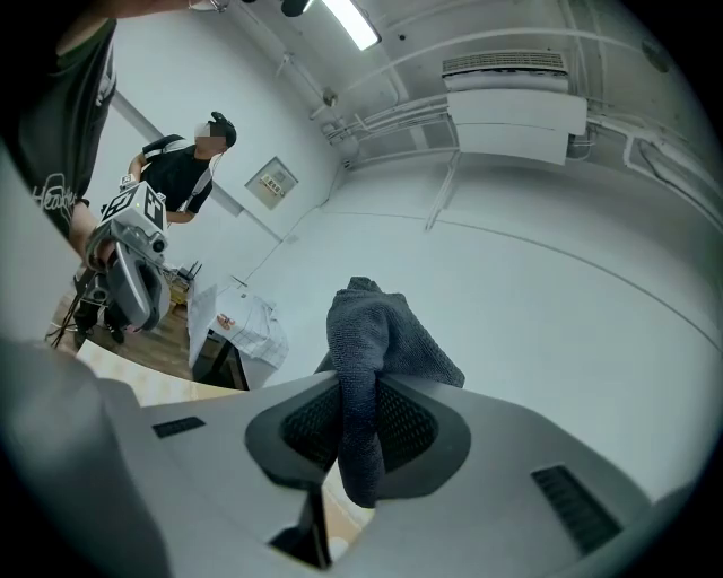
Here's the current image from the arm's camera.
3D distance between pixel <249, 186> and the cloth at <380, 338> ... 2.5 m
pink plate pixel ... no pink plate in this image
